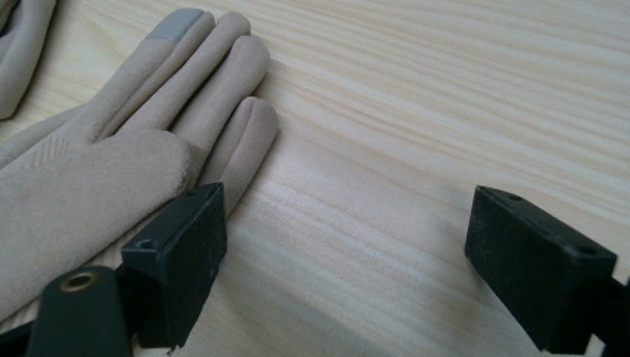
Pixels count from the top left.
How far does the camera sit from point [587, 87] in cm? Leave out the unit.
13.5

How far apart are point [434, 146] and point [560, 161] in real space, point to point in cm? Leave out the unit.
4.6

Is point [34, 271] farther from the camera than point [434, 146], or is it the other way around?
point [434, 146]

